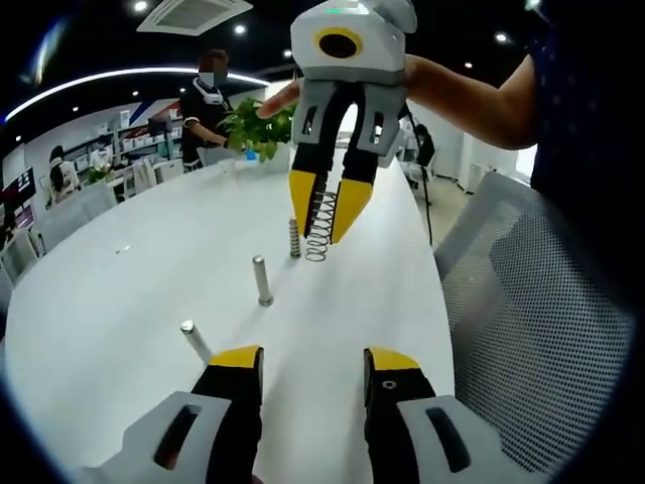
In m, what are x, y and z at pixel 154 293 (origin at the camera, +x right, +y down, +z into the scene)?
(-0.223, 0.060, 0.222)

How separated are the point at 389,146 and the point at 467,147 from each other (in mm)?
5045

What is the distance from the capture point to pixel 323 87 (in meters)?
0.13

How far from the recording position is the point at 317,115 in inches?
5.42

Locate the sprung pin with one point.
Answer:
(294, 238)

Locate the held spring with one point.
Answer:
[319,228]

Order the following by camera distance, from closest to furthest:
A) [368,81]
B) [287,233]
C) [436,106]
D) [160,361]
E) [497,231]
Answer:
[368,81] < [160,361] < [436,106] < [497,231] < [287,233]

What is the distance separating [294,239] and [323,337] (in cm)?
14.6

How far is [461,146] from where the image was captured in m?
3.79

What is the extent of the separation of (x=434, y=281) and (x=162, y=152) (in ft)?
13.74

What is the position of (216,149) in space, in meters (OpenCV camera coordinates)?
(-0.675, -0.652, 1.171)

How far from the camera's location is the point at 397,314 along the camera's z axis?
213mm

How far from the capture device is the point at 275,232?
37.0cm

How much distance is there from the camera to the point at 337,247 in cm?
32.8

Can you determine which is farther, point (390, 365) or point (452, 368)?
point (452, 368)

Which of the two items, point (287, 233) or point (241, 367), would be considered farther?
point (287, 233)

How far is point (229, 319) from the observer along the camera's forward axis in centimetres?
20.3

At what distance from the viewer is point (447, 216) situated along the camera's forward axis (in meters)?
2.62

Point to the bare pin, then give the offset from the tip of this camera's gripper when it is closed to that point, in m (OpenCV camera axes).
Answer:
(192, 338), offset (-0.094, 0.005, 0.009)

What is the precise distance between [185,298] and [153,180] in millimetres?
2658
